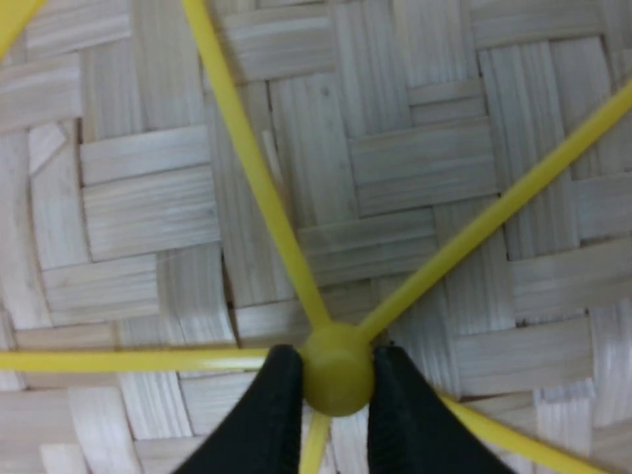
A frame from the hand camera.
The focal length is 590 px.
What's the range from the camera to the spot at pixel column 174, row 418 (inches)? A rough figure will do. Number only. 5
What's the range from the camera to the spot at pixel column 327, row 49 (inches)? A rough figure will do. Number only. 5
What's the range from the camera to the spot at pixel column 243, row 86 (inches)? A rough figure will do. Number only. 5
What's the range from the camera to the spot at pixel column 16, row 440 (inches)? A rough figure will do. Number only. 6
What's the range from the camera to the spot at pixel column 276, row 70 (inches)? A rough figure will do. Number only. 5
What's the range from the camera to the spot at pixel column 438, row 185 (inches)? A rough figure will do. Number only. 5
